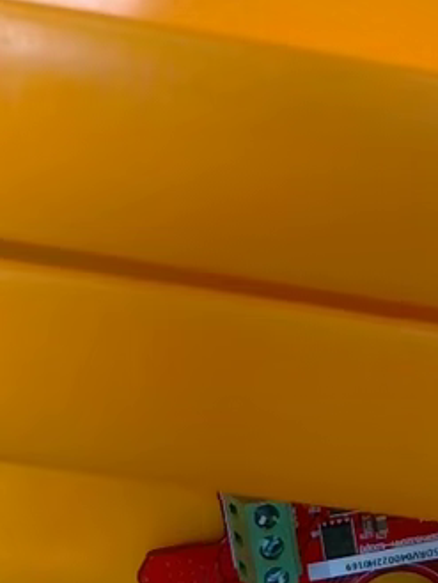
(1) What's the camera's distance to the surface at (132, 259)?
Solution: 2.0 inches or so.
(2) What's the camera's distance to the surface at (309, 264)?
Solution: 2.0 inches or so.
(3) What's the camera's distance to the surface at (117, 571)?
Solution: 4.7 inches or so.
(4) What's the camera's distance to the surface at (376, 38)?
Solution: 4.4 inches or so.
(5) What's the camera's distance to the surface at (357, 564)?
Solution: 4.7 inches or so.
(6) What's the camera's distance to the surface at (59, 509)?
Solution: 4.6 inches or so.
